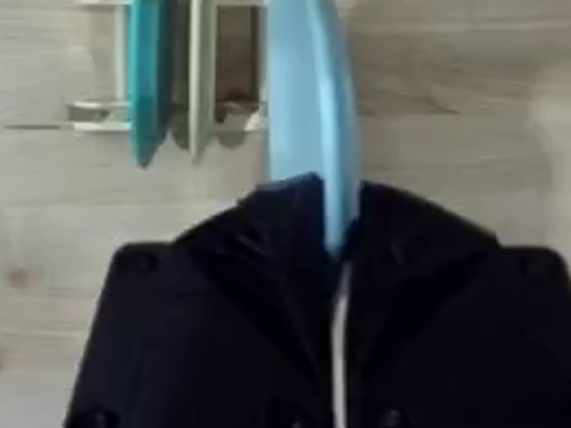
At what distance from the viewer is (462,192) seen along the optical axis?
0.446 m

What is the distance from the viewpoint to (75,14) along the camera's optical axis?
1.469 feet

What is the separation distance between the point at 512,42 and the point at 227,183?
178mm

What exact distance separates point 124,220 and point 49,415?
0.390 ft

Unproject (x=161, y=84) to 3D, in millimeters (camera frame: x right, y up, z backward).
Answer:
(-56, 59, -364)

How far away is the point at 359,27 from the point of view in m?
0.439

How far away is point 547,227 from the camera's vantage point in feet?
1.460

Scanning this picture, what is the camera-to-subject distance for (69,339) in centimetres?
46.8

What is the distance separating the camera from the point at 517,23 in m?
0.433

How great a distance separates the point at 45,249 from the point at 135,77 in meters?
0.156

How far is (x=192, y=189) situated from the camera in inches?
17.88

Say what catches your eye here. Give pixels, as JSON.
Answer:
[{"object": "dish rack", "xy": [194, 55]}, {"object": "light blue plate", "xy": [308, 66]}]

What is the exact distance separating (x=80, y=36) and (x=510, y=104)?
0.243 metres

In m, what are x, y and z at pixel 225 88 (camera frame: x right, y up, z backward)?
(-0.033, 0.070, -0.444)

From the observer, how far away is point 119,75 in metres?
0.445
